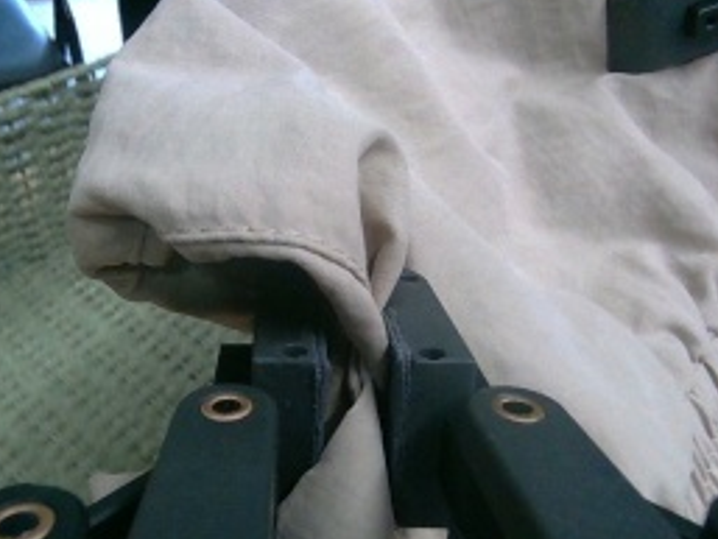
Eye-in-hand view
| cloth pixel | x=359, y=305 |
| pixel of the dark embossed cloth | not in view |
